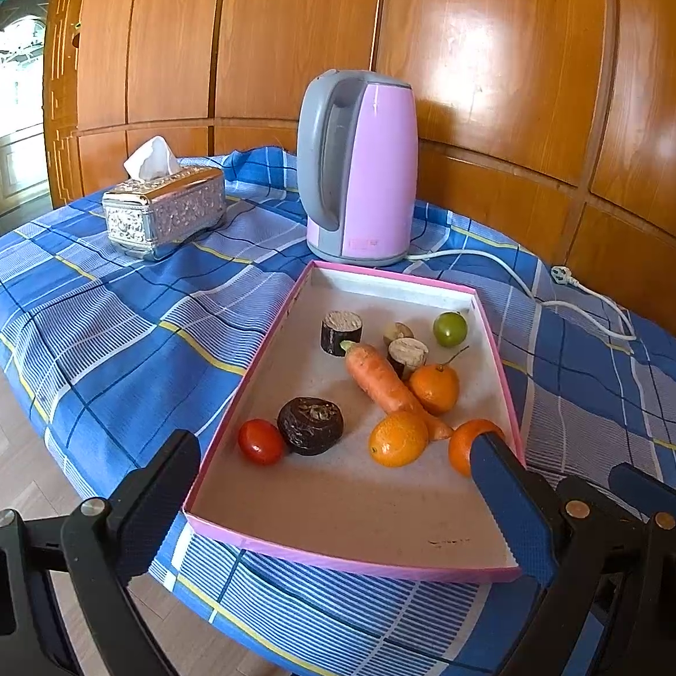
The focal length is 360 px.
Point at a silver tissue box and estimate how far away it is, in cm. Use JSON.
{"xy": [153, 217], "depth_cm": 40.0}
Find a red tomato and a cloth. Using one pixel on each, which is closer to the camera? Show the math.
Red tomato: pixel (261, 441), depth ≈ 20.0 cm
Cloth: pixel (114, 350), depth ≈ 28.0 cm
Comparison: 20.0 < 28.0
Closer to the camera: red tomato
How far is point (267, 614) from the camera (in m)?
0.149
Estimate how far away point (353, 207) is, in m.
0.395
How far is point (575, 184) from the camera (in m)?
0.436
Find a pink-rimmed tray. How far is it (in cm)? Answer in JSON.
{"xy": [338, 511], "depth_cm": 18.9}
